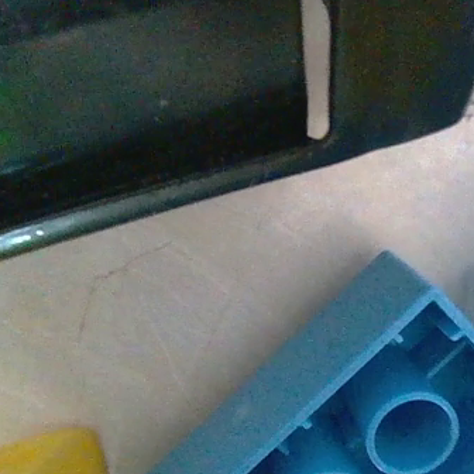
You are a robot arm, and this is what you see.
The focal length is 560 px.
Operator: how far is the blue lego at (384, 423) off the gripper centerline, left or right?
Robot: Right 1.2 cm
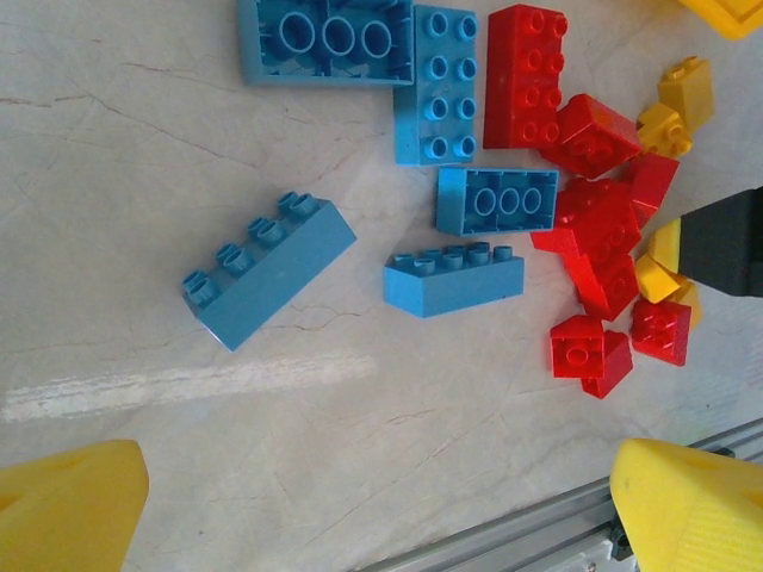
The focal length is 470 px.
Operator: how far is the blue brick at (258, 274) off the gripper centerline, left or right?
Robot: Left 4.1 cm
